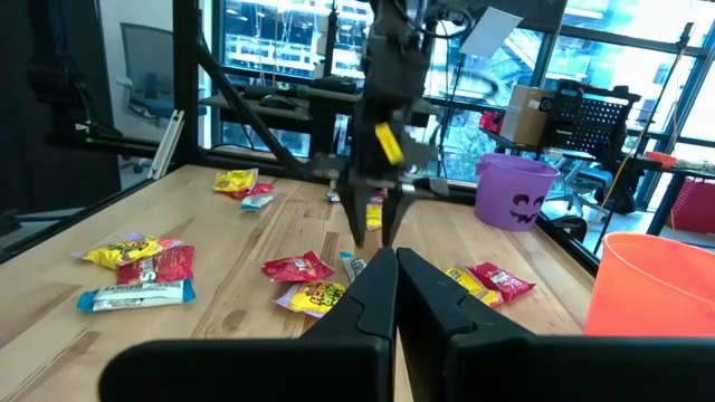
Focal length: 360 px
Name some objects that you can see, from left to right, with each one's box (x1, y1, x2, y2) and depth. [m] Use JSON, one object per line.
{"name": "yellow candy bag", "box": [73, 233, 182, 269], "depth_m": 0.408}
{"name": "white blue candy bag", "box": [77, 279, 196, 313], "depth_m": 0.323}
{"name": "red candy bag", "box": [116, 246, 196, 285], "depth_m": 0.396}
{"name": "black office chair", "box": [116, 22, 174, 173], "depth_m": 3.050}
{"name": "yellow candy bag", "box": [213, 169, 258, 192], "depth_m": 0.655}
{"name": "red candy bag", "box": [261, 251, 334, 281], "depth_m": 0.409}
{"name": "yellow candy bag", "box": [276, 281, 345, 318], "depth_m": 0.374}
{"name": "red candy bag", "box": [468, 262, 535, 303], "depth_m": 0.475}
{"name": "purple bucket", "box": [475, 153, 559, 231], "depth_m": 0.638}
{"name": "cardboard box", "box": [500, 85, 554, 146], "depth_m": 2.314}
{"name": "black office chair", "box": [540, 80, 640, 217], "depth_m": 2.298}
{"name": "orange bucket", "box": [584, 233, 715, 336], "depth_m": 0.294}

